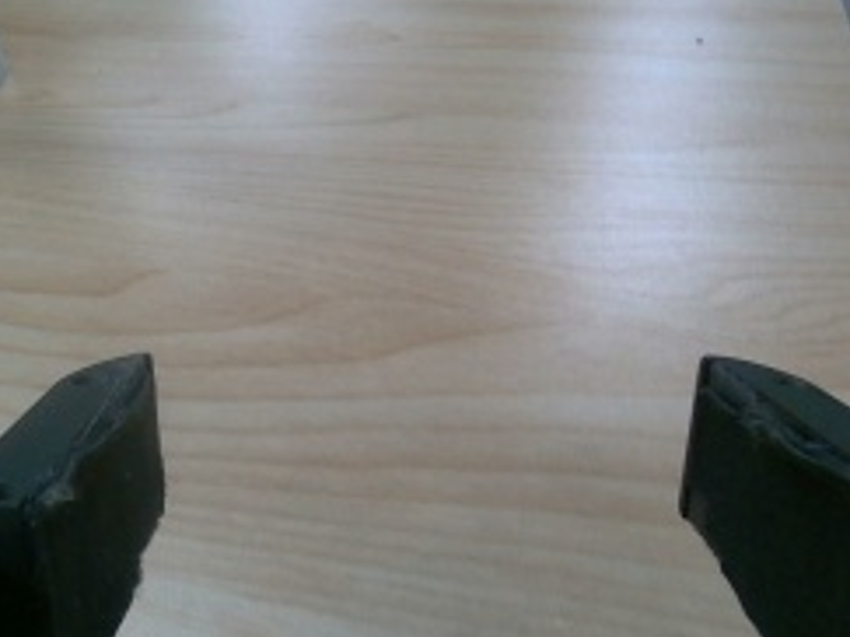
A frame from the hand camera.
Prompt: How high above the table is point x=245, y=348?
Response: roughly 0 mm

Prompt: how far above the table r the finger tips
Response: roughly 46 mm

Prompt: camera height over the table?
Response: roughly 131 mm

